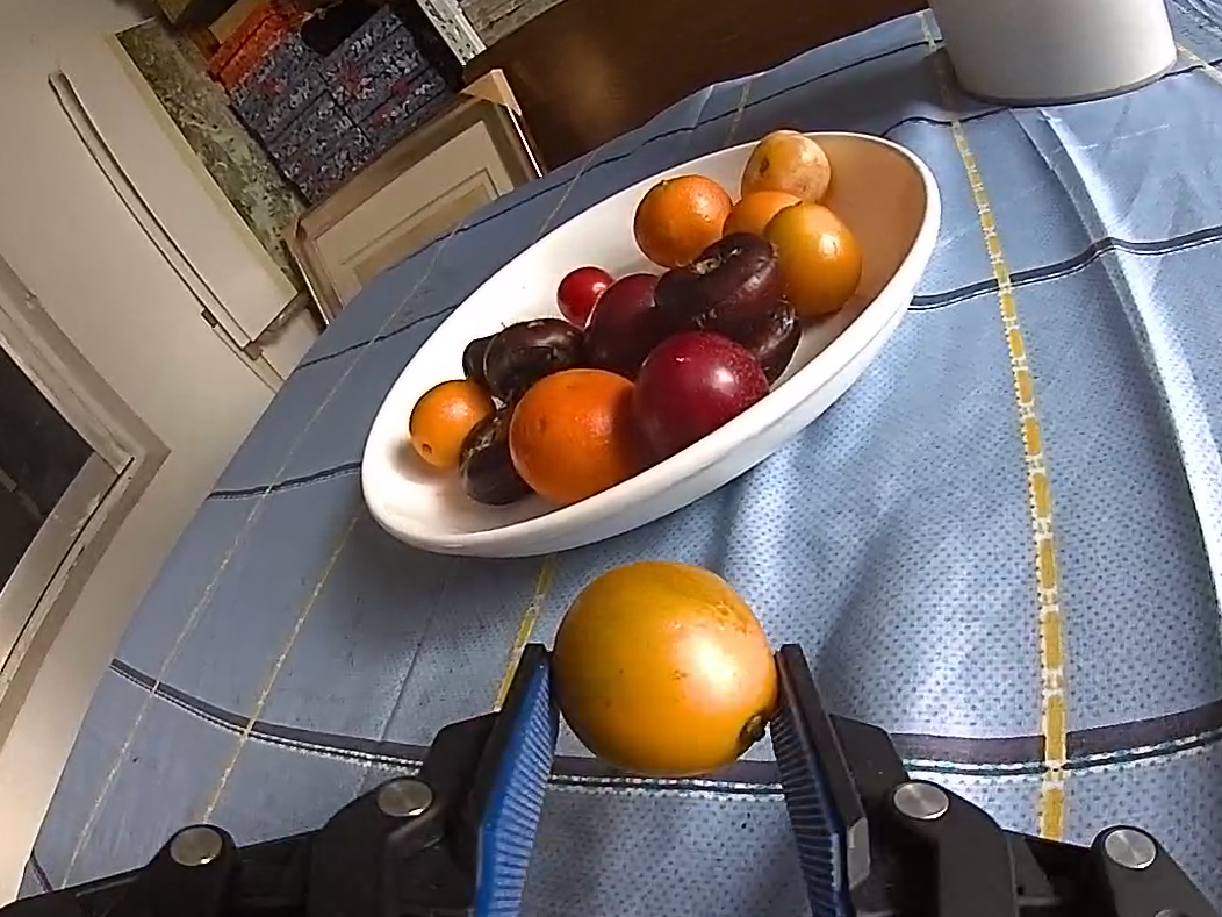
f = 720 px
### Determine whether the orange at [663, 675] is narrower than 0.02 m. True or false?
false

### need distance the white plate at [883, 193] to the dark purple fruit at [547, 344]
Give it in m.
0.144 m

